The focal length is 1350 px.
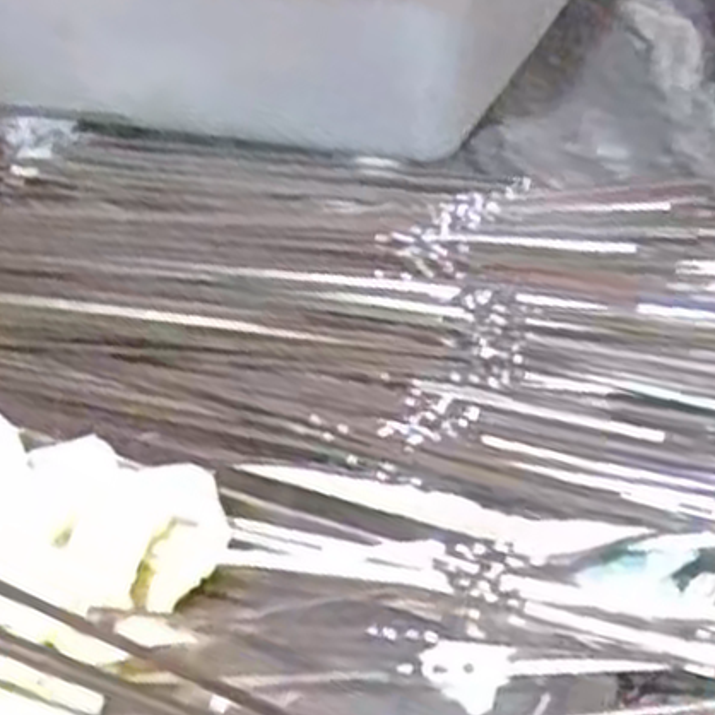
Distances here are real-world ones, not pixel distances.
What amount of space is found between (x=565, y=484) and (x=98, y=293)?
0.199m

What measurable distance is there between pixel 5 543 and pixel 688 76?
1.273ft

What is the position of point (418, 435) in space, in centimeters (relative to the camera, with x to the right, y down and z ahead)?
(2.0, 2.5, 43.7)

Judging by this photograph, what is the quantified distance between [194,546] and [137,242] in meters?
0.181

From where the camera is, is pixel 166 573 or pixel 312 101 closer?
pixel 166 573

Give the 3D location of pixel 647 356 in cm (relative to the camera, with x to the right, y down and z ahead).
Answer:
(9.5, 0.0, 44.5)

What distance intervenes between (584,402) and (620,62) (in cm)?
25.9

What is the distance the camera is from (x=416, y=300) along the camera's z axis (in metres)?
0.481

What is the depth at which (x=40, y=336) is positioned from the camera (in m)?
0.502

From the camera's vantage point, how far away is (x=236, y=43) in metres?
0.590

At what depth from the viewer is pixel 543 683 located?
1.161 ft

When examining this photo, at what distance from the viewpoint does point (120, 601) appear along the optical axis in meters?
0.384

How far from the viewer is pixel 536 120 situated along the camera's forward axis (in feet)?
1.969

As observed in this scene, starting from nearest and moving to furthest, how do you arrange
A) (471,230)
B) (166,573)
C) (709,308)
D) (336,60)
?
(166,573) → (709,308) → (471,230) → (336,60)

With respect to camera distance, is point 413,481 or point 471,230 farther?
point 471,230

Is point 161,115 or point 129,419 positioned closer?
point 129,419

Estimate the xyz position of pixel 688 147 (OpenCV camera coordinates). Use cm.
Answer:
(14.1, -8.9, 57.3)

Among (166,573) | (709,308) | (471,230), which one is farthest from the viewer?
(471,230)

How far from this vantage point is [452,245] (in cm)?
50.0

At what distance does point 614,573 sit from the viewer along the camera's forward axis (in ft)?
1.233

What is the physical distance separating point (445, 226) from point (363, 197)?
0.189 feet

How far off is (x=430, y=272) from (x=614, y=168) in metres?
0.128

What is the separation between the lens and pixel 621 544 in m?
0.380
